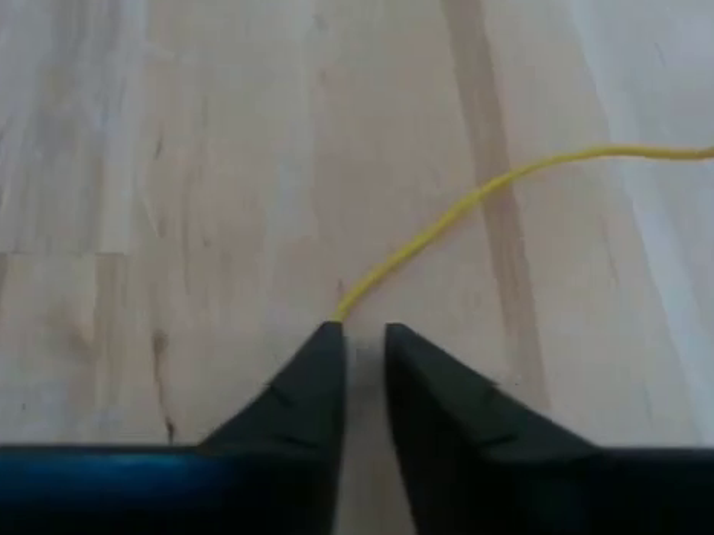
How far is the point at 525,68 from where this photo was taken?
152 millimetres

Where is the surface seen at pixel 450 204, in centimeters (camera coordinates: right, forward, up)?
(2.4, 13.1, 1.6)

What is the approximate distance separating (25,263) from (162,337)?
0.035 meters

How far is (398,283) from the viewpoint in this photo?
120 mm

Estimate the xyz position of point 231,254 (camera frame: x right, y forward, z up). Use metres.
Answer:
(-0.029, 0.114, 0.003)

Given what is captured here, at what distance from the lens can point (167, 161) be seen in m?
0.118

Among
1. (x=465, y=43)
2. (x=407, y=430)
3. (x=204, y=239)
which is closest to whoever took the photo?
(x=407, y=430)

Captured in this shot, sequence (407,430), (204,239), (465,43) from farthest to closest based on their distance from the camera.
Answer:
(465,43)
(204,239)
(407,430)

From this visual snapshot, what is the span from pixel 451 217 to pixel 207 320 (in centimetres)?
6.6

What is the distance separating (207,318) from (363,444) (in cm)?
4.3

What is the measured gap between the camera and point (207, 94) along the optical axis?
12.7 cm

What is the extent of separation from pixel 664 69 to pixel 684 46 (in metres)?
0.014

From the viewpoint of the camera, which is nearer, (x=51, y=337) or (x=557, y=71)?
(x=51, y=337)

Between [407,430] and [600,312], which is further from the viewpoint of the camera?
[600,312]

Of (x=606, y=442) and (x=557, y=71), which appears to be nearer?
(x=606, y=442)

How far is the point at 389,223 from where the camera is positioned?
125 millimetres

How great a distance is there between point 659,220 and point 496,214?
0.048m

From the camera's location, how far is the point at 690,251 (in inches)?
5.57

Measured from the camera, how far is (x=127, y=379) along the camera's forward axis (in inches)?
3.93

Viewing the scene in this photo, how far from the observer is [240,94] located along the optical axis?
129 millimetres

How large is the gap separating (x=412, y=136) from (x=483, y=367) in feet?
0.206

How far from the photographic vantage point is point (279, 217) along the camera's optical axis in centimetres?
11.9

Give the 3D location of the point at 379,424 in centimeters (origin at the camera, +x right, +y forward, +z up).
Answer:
(0.5, 10.8, -3.4)
